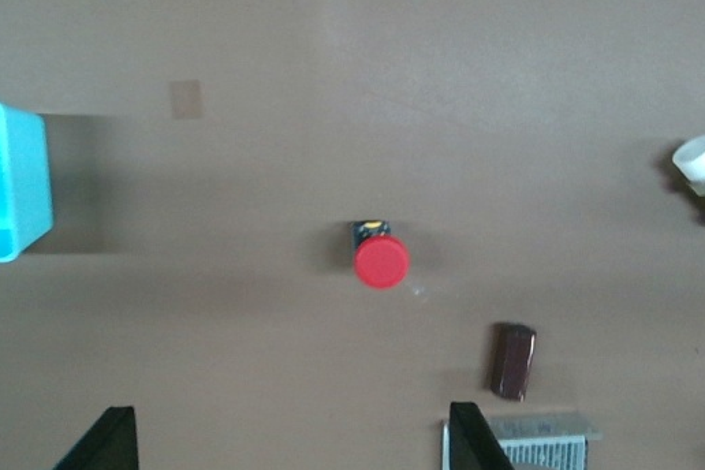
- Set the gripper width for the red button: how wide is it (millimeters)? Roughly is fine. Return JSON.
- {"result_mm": 38}
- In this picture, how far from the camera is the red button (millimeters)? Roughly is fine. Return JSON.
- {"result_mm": 370}
